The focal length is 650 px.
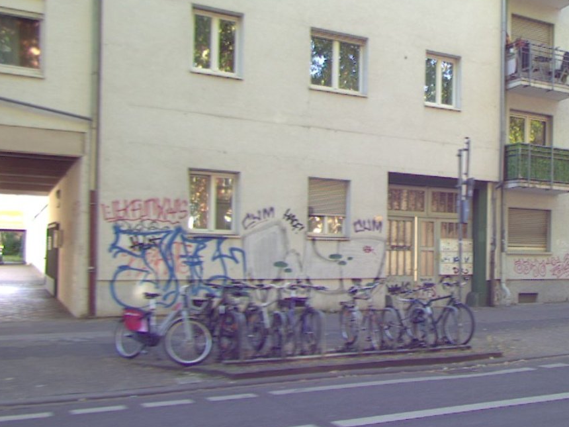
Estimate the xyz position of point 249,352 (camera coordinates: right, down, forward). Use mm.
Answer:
(-457, 1854, 9167)

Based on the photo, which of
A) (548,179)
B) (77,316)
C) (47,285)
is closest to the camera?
(77,316)

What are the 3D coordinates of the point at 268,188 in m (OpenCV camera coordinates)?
(-0.32, -0.55, 15.30)

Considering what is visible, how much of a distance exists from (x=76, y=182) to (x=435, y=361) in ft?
27.0

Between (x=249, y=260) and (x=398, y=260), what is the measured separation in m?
4.42

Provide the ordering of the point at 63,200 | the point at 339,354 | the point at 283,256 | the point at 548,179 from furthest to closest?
1. the point at 548,179
2. the point at 63,200
3. the point at 283,256
4. the point at 339,354

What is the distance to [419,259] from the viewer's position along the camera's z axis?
57.5 ft

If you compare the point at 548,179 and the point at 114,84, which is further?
the point at 548,179

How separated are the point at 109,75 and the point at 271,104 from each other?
3466 millimetres

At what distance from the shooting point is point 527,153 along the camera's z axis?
17549mm

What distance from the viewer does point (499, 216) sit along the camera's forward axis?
17.9 m

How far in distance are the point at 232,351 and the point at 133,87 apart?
716 cm

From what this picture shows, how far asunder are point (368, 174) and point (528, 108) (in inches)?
240

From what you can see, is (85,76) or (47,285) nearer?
(85,76)

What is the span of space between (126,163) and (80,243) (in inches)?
71.3

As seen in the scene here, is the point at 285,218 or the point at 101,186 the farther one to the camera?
the point at 285,218

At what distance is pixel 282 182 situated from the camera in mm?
15435

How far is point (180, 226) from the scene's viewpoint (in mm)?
14560

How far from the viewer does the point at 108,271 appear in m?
14.0

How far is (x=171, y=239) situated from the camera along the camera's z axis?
47.5 feet

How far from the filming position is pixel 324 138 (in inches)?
625

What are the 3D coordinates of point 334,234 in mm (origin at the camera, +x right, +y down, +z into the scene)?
(1242, 480, 15921)

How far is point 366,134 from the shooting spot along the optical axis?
1628 cm
